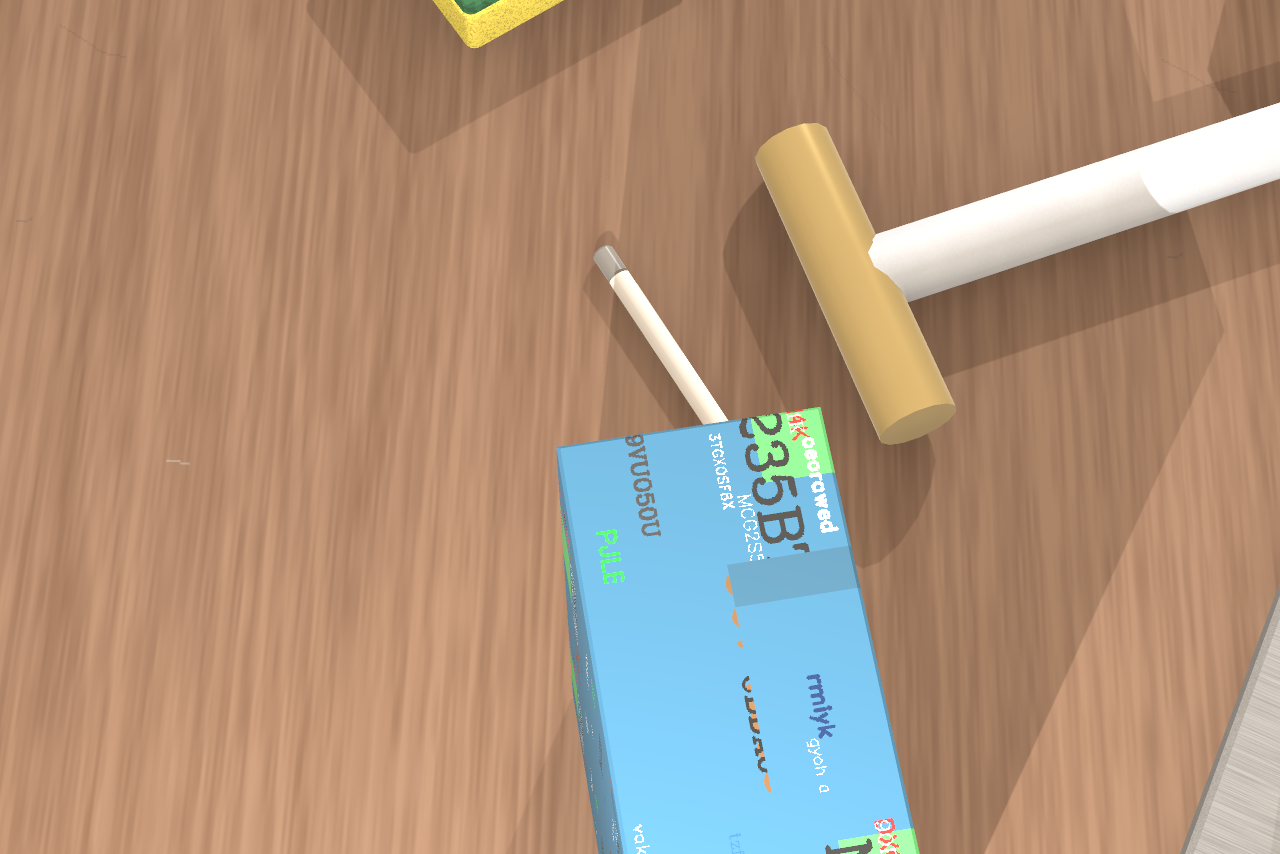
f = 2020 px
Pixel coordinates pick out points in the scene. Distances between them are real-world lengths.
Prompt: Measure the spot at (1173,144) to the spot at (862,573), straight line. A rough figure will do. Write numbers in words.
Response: one hundred eighty-three millimetres

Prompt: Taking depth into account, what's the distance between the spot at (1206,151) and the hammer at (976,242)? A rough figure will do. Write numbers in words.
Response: eighty-seven millimetres

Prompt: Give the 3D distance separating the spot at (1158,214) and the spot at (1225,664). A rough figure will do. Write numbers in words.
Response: one hundred fifty-four millimetres

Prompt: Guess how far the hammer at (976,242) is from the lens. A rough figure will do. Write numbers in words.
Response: six hundred sixty-seven millimetres

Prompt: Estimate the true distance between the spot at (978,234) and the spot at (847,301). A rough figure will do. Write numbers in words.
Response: fifty millimetres

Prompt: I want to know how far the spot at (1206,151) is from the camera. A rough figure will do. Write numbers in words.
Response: six hundred eighty millimetres

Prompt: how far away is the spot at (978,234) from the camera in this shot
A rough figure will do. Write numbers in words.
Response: six hundred sixty-seven millimetres

